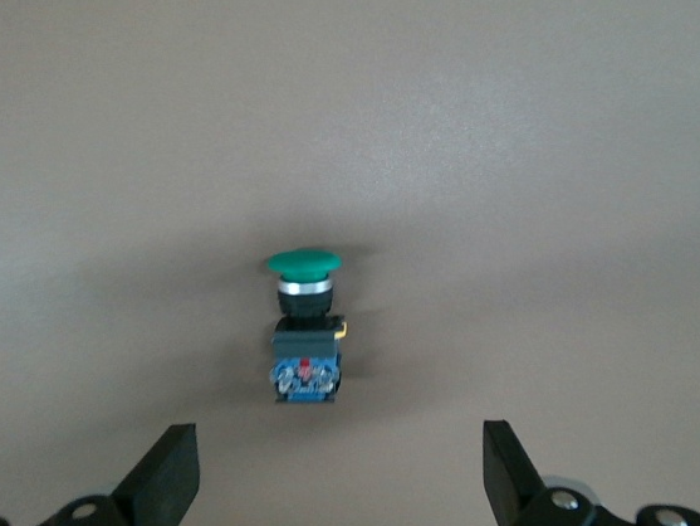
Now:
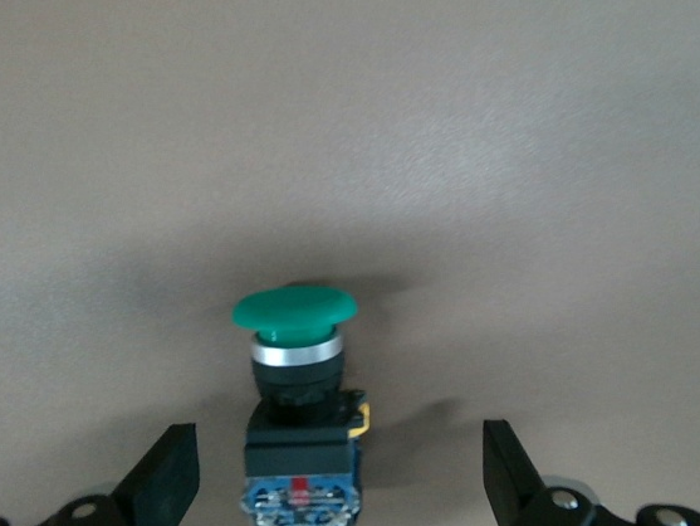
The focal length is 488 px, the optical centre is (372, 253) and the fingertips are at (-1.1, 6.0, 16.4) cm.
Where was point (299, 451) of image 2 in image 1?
[305, 344]
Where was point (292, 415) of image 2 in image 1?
[301, 323]
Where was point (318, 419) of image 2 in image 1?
[317, 326]
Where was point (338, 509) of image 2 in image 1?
[327, 379]
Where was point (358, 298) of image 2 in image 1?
[343, 257]
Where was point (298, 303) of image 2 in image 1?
[306, 258]
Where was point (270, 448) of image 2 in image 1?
[288, 343]
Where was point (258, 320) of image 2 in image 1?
[283, 266]
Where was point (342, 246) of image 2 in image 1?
[333, 225]
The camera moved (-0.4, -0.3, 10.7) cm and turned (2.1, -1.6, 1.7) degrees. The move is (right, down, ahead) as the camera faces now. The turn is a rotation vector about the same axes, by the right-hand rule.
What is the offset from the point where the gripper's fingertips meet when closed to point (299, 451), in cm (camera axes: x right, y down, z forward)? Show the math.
Same point in image 1: (305, 344)
Lens distortion: small
Corrected for the turn = (305, 344) rotated by (-2.1, 1.6, -1.7) degrees = (321, 364)
Disparity in y = 364 - 451 = -87 px
Pixels from centre = 364 - 253 = 111 px
Depth = (focal length · move down - pixels from centre · move ahead) / disparity = (488 · (-0.3) - 111 · 10.7) / (-87) = (-146.4 - 1187.7) / (-87) = -1334.1 / (-87) = 15.3 cm
Right of the camera = (x - centre x) · depth / focal length = (299 - 372) · 15.3 / 488 = -2.3 cm
Down from the camera = (y - centre y) · depth / focal length = (451 - 253) · 15.3 / 488 = 6.2 cm
Offset = (right, down, depth) - fingertips = (-2.3, 6.2, 15.3) - (-1.1, 6.0, 16.4) = (-1.2, 0.2, -1.1) cm
Between the fingers? yes
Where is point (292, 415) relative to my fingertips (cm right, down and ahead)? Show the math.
Same point in image 1: (301, 323)
Lens distortion: small
Corrected for the turn = (301, 323) rotated by (-2.1, 1.6, -1.7) degrees = (317, 343)
Disparity in y = 343 - 415 = -72 px
Pixels from centre = 343 - 253 = 90 px
Depth = (focal length · move down - pixels from centre · move ahead) / disparity = (488 · (-0.3) - 90 · 10.7) / (-72) = (-146.4 - 963) / (-72) = -1109.4 / (-72) = 15.4 cm
Right of the camera = (x - centre x) · depth / focal length = (292 - 372) · 15.4 / 488 = -2.5 cm
Down from the camera = (y - centre y) · depth / focal length = (415 - 253) · 15.4 / 488 = 5.1 cm
Offset = (right, down, depth) - fingertips = (-2.5, 5.1, 15.4) - (-1.1, 6.0, 16.4) = (-1.4, -0.9, -1.0) cm
Between the fingers? yes
